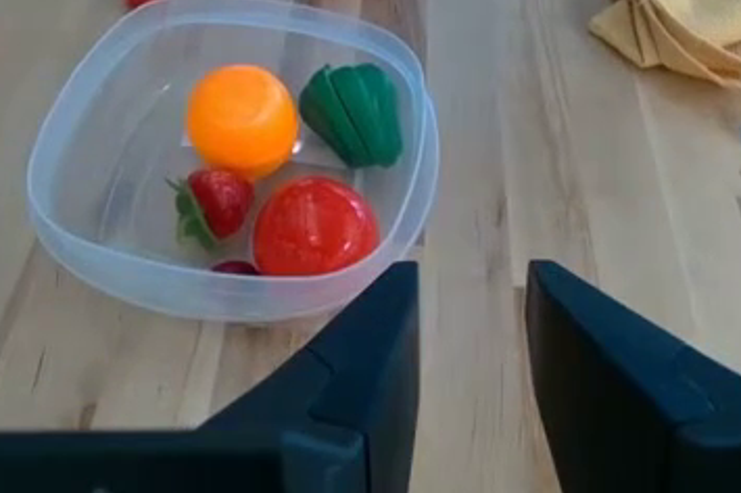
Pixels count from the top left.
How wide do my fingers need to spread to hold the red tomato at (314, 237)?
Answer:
0.051 metres.
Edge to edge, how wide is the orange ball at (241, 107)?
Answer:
0.049 metres.
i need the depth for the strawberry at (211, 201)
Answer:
0.303 metres.
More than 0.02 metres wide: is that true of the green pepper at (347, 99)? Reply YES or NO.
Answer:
YES.
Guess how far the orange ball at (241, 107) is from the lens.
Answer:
0.308 metres.
